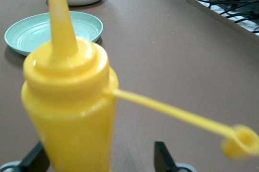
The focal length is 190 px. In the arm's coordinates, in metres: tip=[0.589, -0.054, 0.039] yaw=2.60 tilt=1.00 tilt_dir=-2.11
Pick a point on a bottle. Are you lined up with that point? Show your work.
Bottle: at (69, 106)
Where the gripper would land if lowered vertically: (105, 167)
Offset right in the image ~ -0.008 m
Offset up in the image ~ -0.037 m (as if seen from straight overhead; perspective puts the point's pixel above the landing spot)
Image right, in the arm's axes = (cos(yaw), sin(yaw)) = (cos(2.60), sin(2.60)) = (-0.857, 0.516)
Image up, in the arm's axes = (-sin(yaw), cos(yaw)) = (-0.516, -0.857)
Move = offset right * image right + offset up * image up = -0.008 * (-0.857, 0.516) + (-0.037) * (-0.516, -0.857) = (0.026, 0.028) m
Goal = tip + move = (0.589, -0.054) + (0.026, 0.028) = (0.615, -0.026) m
Distance to move = sqrt(0.026**2 + 0.028**2) = 0.038 m
Lined up (within 0.02 m)? 0.038 >= 0.02, so no
